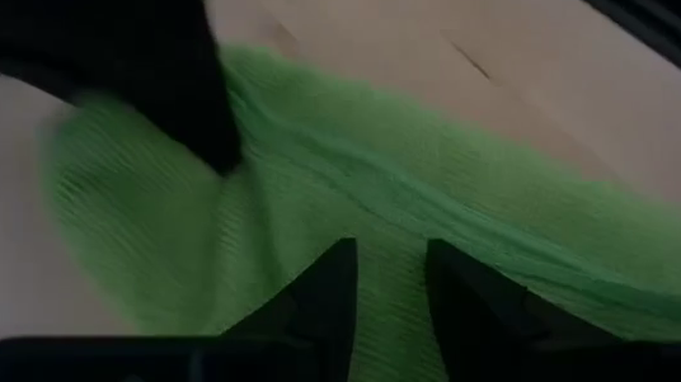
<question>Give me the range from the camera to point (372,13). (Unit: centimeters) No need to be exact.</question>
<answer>17</answer>
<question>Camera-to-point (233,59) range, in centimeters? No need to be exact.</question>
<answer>16</answer>
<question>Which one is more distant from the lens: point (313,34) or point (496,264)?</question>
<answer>point (313,34)</answer>
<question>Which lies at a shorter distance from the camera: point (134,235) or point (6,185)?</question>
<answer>point (134,235)</answer>
